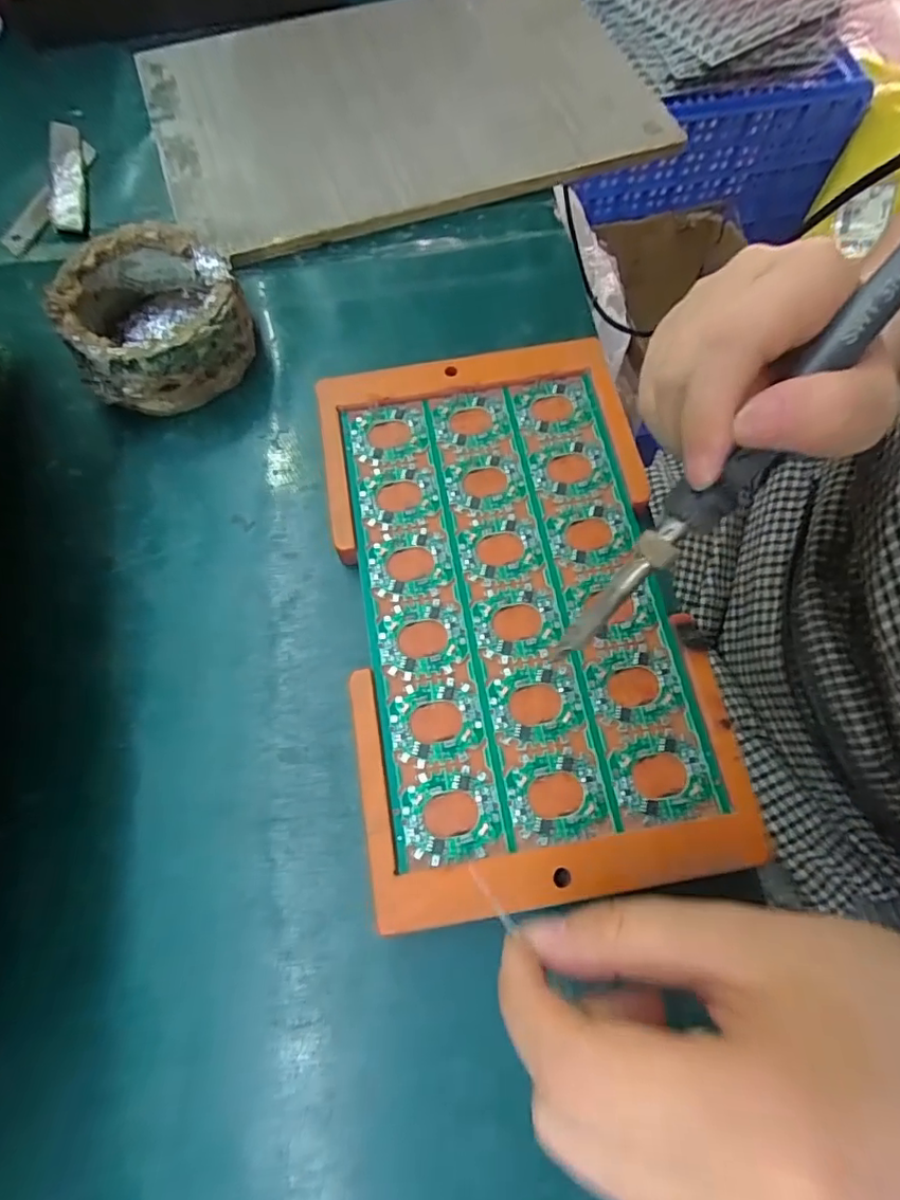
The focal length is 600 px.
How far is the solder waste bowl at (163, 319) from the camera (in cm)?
29.6
